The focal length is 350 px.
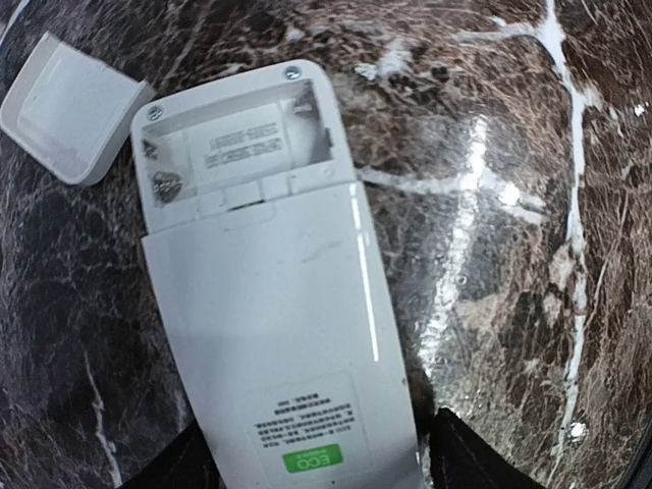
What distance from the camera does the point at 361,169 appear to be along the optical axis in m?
0.09

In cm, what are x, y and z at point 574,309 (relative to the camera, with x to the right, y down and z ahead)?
(8.8, 2.2, 9.6)

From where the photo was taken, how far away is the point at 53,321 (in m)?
0.09

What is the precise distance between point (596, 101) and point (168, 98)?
14.4 cm

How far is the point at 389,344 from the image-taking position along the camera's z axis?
0.08 metres

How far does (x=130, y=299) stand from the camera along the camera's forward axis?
9.4 centimetres

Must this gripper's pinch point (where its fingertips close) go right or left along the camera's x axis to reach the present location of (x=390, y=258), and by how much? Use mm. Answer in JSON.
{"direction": "right", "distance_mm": 18}

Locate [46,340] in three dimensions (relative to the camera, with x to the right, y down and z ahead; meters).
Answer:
(-0.094, 0.033, 0.093)

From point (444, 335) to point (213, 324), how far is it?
65 millimetres

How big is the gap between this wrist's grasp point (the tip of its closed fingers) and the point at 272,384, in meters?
0.03

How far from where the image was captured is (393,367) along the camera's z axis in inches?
3.09

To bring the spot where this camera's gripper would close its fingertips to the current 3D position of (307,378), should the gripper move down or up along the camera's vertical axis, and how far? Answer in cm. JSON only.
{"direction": "up", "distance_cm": 2.3}

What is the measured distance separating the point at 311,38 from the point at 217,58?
0.094 feet

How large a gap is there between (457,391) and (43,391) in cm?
14.6

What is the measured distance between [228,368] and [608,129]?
15.0 cm

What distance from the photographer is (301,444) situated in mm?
78

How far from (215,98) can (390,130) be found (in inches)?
1.90

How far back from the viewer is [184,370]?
0.08m

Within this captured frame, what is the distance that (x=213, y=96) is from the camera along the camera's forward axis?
79 millimetres

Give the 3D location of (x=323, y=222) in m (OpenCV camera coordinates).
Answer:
(0.001, -0.005, 0.077)

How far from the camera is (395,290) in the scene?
0.311 feet

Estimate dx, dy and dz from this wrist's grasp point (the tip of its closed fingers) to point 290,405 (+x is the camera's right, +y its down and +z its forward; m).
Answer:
(-0.009, -0.016, -0.015)
